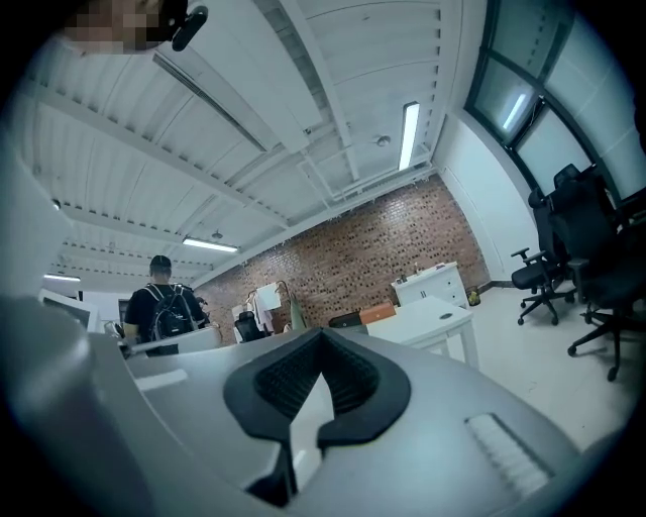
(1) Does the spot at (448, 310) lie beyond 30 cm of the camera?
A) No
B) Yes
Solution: B) Yes
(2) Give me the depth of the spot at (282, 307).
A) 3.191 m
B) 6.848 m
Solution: A) 3.191 m
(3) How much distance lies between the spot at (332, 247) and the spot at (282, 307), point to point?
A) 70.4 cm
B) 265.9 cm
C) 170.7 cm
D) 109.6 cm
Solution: C) 170.7 cm
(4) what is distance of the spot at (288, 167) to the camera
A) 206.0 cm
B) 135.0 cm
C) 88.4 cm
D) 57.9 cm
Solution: A) 206.0 cm
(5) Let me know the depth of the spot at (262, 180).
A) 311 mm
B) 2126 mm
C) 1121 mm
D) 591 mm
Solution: B) 2126 mm
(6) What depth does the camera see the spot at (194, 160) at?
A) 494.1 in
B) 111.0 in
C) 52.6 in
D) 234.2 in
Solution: C) 52.6 in
